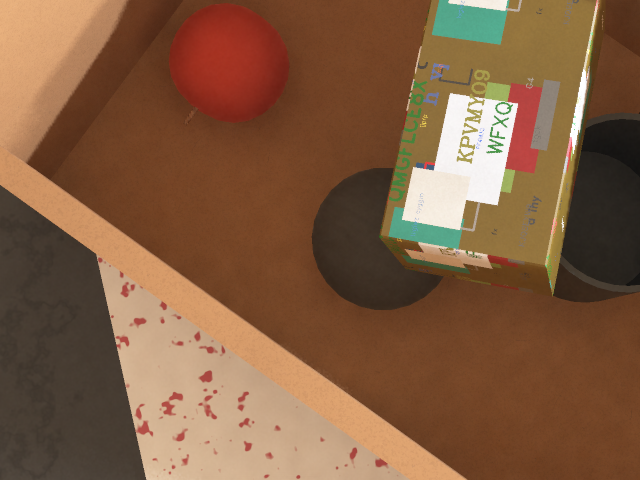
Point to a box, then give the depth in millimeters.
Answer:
[494,140], 520 millimeters

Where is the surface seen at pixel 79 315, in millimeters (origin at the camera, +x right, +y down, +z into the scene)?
(-128, 40, 687)

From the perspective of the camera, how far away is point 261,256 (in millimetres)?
684

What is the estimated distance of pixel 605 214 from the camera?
0.68 m

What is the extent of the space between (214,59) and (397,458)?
0.25m

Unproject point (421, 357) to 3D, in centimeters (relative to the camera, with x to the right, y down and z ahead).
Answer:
(5.3, 6.2, 68.0)

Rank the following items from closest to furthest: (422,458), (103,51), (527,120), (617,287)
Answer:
(422,458) < (527,120) < (617,287) < (103,51)

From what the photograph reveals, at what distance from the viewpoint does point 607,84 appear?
2.277ft

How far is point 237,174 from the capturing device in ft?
2.26

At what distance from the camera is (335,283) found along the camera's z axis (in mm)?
635

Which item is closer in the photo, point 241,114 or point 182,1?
point 241,114

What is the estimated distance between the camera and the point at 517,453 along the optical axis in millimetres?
675

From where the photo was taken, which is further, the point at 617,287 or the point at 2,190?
the point at 2,190

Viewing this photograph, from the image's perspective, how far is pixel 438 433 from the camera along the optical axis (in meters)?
0.68

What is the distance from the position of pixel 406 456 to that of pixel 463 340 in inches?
8.91

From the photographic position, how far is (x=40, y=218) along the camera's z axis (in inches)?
27.24

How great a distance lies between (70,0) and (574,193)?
11.34 inches

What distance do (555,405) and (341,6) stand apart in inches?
9.48
